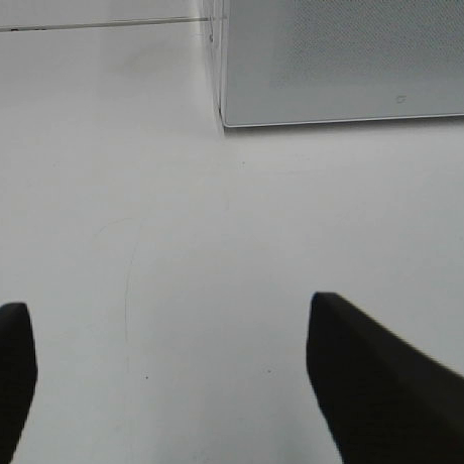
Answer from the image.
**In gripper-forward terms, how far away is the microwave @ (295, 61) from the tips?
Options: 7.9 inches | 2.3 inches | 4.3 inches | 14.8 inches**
14.8 inches

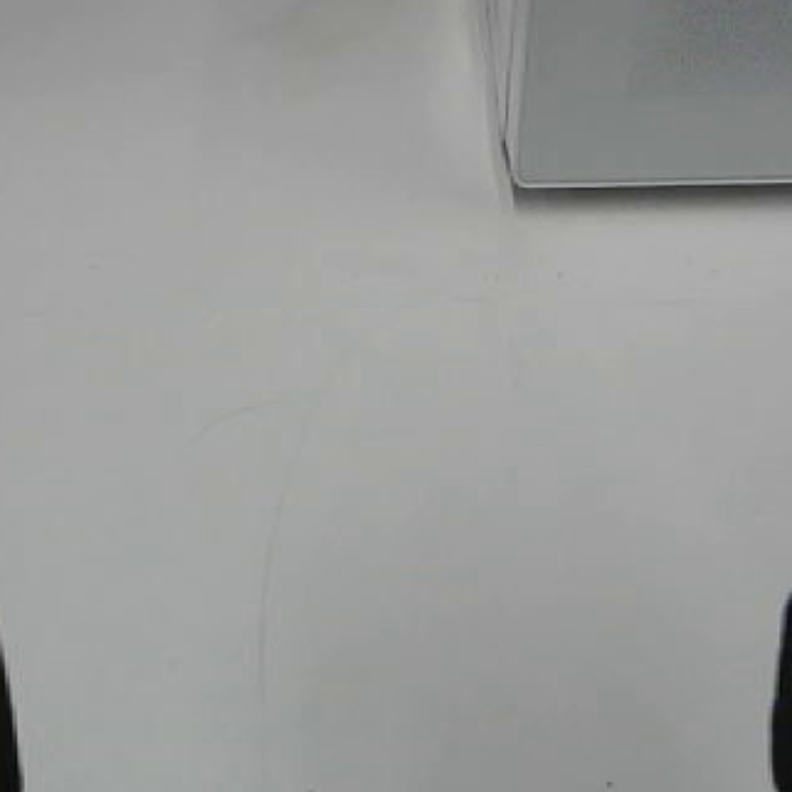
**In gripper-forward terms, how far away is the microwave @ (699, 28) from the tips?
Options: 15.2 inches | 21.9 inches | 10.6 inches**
15.2 inches

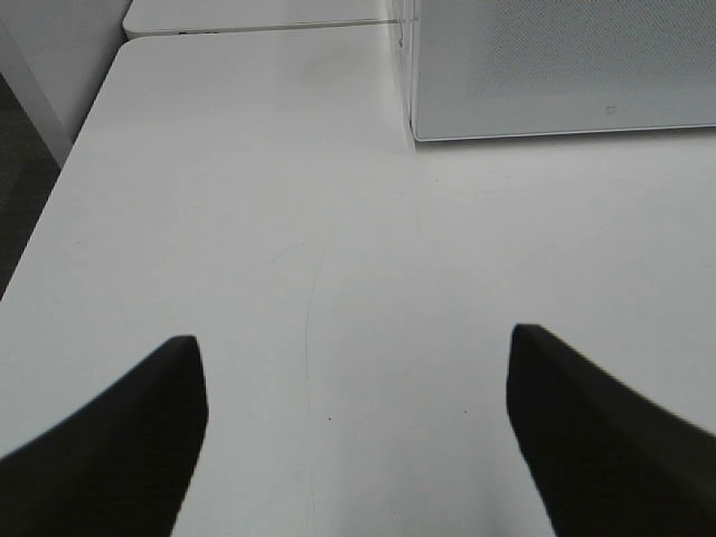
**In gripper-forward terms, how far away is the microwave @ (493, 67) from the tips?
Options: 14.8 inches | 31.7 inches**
14.8 inches

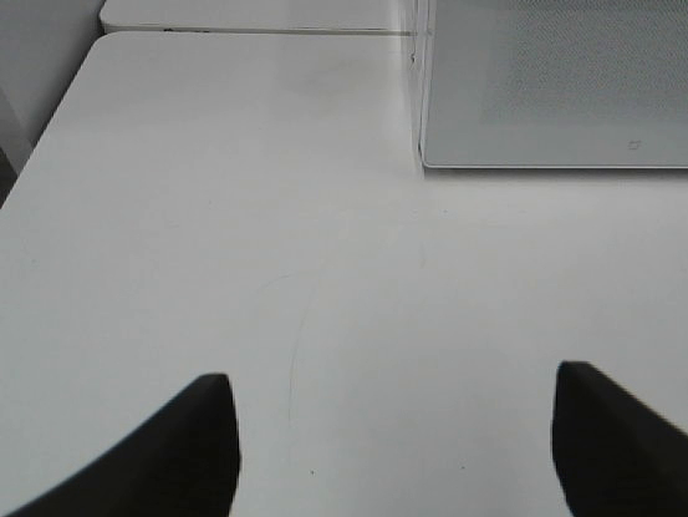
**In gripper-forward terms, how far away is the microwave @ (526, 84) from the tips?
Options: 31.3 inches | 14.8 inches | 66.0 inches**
14.8 inches

